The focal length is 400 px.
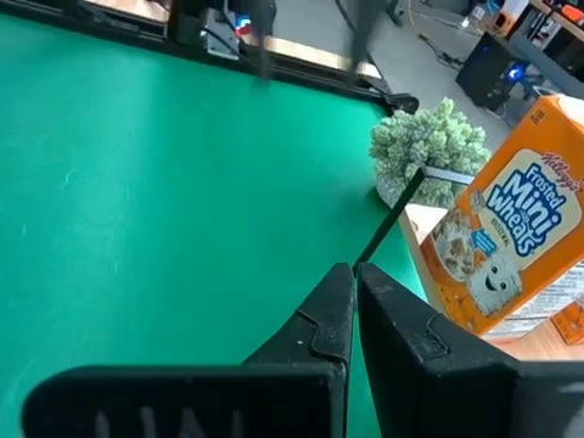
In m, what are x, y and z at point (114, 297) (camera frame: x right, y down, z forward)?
(-0.143, 0.064, 0.336)

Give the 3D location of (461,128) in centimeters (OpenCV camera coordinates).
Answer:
(20.2, -10.8, 45.4)

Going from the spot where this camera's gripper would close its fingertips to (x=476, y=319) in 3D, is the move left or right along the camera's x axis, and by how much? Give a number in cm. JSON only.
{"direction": "right", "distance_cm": 8.3}

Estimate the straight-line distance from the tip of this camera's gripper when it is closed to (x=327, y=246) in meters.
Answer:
0.342

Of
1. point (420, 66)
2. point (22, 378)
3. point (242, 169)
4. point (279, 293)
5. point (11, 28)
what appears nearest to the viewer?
point (22, 378)

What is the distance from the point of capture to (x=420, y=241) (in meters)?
0.270

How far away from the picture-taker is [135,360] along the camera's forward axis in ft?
1.005

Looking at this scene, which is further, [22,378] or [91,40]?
[91,40]

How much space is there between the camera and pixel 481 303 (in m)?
0.210

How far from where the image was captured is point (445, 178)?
273 mm

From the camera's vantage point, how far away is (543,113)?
0.187m

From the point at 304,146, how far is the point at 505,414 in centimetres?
55.4

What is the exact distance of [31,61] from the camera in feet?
1.694

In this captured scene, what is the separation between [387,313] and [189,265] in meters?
0.325

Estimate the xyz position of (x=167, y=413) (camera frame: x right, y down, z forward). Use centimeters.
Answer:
(-1.1, 1.7, 3.7)

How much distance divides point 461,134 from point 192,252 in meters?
0.327

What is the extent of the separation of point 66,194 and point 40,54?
261 mm

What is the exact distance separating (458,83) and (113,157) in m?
3.818

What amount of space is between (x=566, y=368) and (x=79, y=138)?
0.497m

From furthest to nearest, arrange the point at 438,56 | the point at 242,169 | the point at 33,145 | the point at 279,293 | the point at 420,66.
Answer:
1. the point at 438,56
2. the point at 420,66
3. the point at 242,169
4. the point at 33,145
5. the point at 279,293

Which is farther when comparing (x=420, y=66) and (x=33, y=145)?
(x=420, y=66)

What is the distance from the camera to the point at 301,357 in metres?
0.060

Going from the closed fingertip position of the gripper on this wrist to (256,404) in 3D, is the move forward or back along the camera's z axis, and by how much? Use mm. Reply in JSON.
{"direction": "back", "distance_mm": 72}

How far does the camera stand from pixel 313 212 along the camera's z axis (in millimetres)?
481

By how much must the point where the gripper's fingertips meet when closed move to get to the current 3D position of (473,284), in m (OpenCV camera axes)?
(0.082, 0.018, 0.107)

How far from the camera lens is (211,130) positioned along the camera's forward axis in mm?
531

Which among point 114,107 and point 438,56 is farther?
point 438,56
